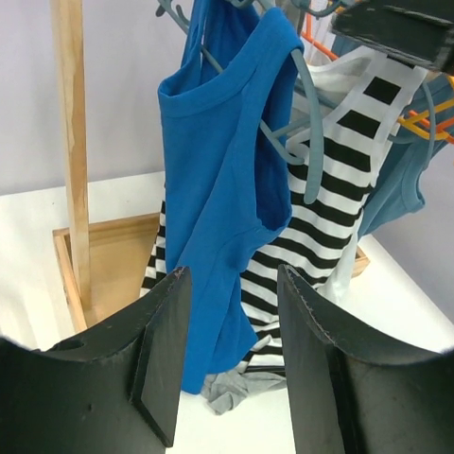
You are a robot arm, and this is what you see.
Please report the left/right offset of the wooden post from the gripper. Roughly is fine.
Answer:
Left by 14 centimetres
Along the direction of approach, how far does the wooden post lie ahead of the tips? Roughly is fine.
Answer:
21 centimetres
